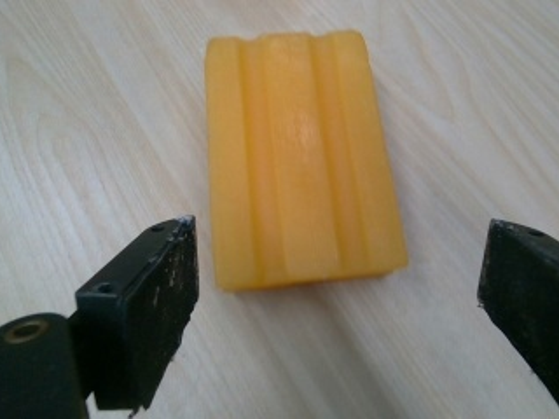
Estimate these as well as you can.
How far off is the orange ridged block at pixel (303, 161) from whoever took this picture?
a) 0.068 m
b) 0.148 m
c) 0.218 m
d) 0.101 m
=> b
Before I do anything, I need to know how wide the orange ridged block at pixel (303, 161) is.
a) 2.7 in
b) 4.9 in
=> a
